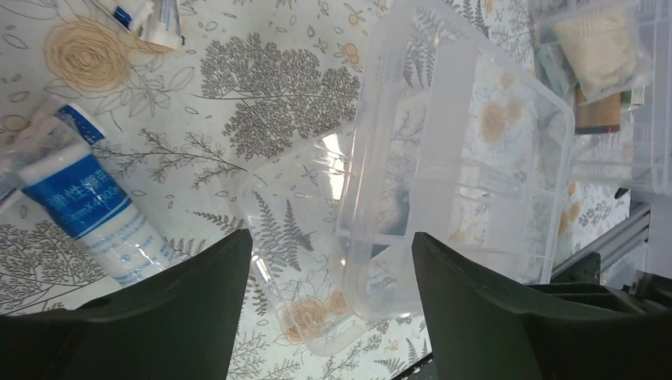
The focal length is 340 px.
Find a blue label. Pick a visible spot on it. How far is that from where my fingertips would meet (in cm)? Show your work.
Where the fingertips would meet: at (332, 236), depth ≈ 14.9 cm
Blue label: at (82, 198), depth ≈ 17.2 cm
Ahead = object depth - fingertip depth = 17.2 - 14.9 = 2.3 cm
Right of the fingertips ≈ -12.8 cm
Down from the fingertips ≈ -1.6 cm
Distance = √(ahead² + right² + down²) = √(2.3² + (-12.8)² + (-1.6)²) = 13.1 cm
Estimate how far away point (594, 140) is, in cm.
42.9
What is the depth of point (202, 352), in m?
0.095
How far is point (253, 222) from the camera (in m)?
0.255
